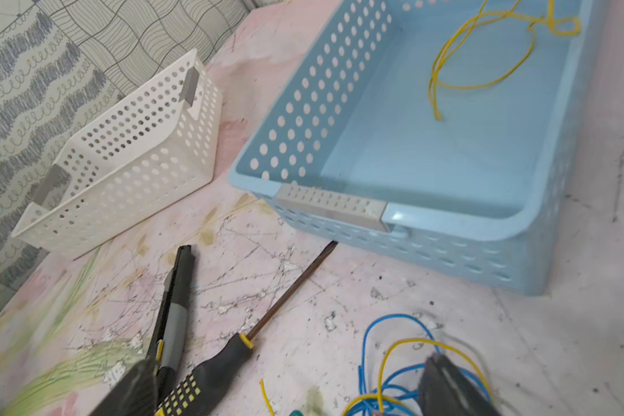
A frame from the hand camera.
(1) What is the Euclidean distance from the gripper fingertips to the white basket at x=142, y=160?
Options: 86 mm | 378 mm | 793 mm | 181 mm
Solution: 378 mm
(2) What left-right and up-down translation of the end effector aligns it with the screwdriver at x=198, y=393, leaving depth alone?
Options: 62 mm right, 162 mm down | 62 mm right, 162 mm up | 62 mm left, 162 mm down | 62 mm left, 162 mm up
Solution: 62 mm left, 162 mm down
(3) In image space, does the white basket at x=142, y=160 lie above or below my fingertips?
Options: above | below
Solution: above
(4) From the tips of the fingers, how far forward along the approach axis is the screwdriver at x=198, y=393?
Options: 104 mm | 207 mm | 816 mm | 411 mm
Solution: 104 mm
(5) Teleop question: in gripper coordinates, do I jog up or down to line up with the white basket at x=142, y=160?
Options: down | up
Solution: down
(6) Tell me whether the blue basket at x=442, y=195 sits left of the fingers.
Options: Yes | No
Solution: No
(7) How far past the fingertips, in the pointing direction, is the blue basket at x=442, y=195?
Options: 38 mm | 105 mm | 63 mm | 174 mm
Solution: 174 mm
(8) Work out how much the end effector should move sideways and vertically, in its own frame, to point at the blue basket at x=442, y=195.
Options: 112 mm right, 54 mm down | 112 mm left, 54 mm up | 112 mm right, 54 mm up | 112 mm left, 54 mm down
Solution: 112 mm right, 54 mm down
